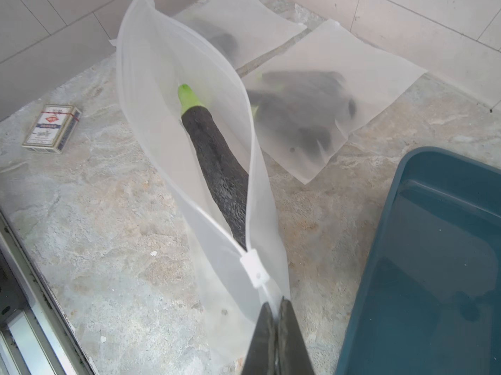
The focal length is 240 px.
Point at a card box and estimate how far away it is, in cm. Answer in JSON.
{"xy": [51, 128], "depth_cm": 43.2}
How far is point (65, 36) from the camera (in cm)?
52.4
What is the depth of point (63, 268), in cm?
34.7
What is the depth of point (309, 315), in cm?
31.3
